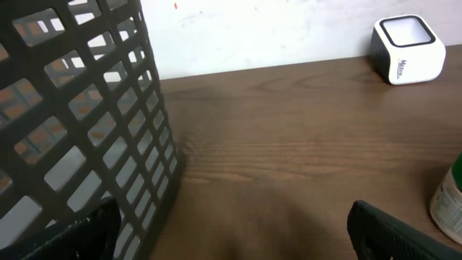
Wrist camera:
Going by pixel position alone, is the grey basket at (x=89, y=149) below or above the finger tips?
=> The grey basket at (x=89, y=149) appears above the finger tips in the camera image.
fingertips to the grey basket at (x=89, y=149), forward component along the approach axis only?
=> 2.3 in along the approach axis.
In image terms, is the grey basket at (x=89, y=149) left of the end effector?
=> Yes.
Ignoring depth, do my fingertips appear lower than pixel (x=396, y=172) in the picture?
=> Yes.
